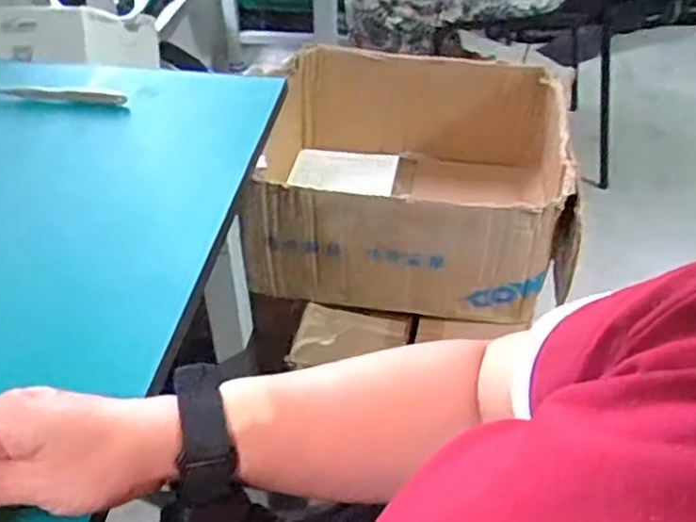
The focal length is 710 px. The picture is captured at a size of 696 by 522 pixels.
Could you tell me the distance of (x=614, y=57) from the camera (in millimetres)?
2274

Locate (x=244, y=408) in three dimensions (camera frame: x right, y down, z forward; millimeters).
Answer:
(-52, 74, 355)

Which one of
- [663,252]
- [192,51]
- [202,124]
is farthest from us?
[192,51]

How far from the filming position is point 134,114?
66.2cm

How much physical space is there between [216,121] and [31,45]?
0.54m

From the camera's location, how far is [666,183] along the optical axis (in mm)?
1812

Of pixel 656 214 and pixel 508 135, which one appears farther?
pixel 656 214

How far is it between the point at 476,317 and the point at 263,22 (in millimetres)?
1794

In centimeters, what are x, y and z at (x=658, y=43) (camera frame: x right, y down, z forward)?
(103.7, -72.4, 234.9)

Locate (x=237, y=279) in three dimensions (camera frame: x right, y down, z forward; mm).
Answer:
(-123, 21, 795)

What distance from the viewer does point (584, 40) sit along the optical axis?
7.122 ft

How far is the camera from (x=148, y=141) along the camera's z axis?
680 millimetres

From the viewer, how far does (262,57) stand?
2279 millimetres

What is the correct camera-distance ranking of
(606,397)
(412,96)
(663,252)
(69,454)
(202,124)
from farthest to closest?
1. (663,252)
2. (412,96)
3. (202,124)
4. (69,454)
5. (606,397)

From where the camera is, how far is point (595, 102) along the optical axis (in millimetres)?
2200

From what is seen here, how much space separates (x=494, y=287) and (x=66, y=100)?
1.505ft

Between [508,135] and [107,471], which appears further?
[508,135]

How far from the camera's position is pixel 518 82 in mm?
936

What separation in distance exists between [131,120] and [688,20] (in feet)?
7.67

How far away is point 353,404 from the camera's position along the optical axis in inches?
14.47

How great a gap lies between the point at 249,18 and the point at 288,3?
5.60 inches

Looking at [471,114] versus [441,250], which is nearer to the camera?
[441,250]
